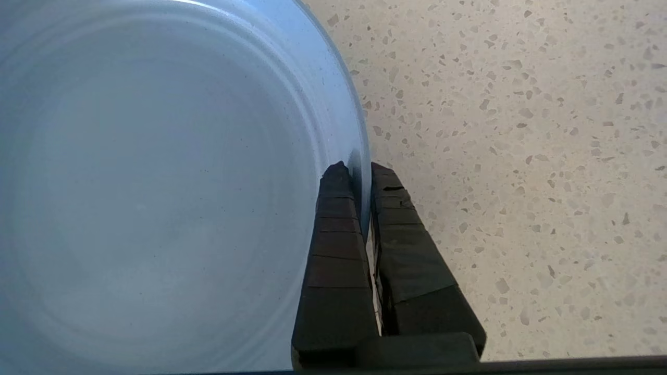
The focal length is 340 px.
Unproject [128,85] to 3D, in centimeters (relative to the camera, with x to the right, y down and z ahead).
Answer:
(-9.5, -5.0, 15.8)

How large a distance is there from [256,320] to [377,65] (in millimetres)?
120

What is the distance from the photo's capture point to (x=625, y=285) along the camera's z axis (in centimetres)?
12.4

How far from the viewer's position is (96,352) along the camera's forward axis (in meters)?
0.15

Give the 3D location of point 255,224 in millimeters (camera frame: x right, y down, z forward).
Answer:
(-33, 15, 148)

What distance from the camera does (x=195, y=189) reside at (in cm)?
15.2

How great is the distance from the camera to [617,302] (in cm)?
12.4

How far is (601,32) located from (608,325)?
0.12 m

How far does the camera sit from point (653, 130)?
0.427 ft

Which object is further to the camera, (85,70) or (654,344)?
(85,70)

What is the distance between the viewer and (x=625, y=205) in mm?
128

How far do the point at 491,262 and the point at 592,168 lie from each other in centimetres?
5.5

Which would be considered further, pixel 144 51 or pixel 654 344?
pixel 144 51

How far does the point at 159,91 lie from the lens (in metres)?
0.16

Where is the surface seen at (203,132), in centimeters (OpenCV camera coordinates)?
(-5.8, -2.7, 15.4)

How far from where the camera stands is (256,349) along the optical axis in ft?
0.46

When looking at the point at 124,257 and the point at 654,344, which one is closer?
the point at 654,344

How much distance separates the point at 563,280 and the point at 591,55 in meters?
0.09

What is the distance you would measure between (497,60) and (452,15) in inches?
1.08

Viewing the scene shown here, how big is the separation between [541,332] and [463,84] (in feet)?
0.33

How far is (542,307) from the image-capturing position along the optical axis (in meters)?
0.13
